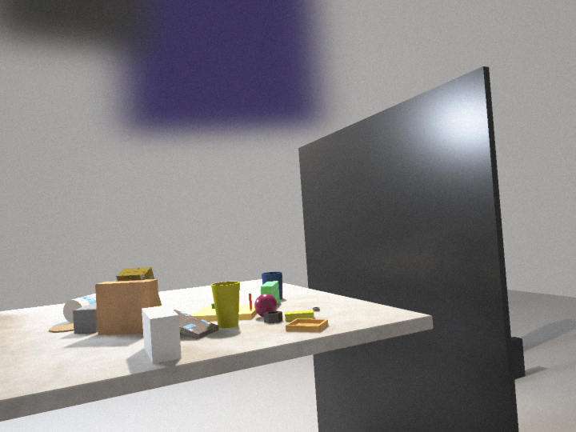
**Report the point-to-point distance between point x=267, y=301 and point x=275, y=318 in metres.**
0.061 m

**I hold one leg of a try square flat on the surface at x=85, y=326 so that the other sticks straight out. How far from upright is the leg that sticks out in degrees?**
90 deg

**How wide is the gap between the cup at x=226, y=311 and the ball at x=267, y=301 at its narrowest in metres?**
0.052 m

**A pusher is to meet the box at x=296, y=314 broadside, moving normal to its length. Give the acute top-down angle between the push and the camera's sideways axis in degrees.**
89 deg

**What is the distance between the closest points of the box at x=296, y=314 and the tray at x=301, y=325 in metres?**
0.035 m

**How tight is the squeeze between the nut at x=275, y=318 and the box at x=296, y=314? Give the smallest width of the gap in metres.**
0.006 m

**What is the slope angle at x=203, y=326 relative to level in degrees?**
16 deg

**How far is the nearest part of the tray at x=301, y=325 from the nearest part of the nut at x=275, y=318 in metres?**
0.049 m

